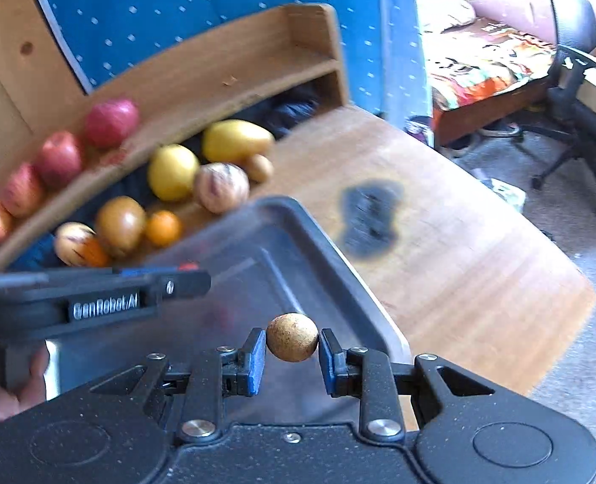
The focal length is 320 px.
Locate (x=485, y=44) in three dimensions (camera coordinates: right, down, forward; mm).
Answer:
(1032, -1109, 1261)

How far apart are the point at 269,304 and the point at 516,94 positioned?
1.557 meters

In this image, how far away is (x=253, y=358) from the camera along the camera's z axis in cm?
10.0

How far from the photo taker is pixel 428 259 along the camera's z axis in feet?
0.723

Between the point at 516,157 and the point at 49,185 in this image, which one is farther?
the point at 516,157

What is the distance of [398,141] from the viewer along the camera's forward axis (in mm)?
315

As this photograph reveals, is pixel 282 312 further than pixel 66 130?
No

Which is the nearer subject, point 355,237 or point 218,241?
point 355,237

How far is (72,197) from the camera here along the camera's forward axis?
11.12 inches

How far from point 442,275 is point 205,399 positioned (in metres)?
0.192

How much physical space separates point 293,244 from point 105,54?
33.5 centimetres

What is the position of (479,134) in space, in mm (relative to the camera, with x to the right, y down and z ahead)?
(933, -566, 1367)

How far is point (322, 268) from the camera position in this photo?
0.229 metres

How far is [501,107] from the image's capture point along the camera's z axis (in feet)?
3.742

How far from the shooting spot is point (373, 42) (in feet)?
1.317

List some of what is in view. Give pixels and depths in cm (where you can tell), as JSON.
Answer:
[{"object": "wooden shelf", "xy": [212, 75], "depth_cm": 37.0}, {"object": "small round brown speckled fruit", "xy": [291, 337], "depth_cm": 12.8}, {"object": "office chair", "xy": [576, 109]}]

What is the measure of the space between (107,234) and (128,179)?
87 mm

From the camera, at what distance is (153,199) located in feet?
1.118
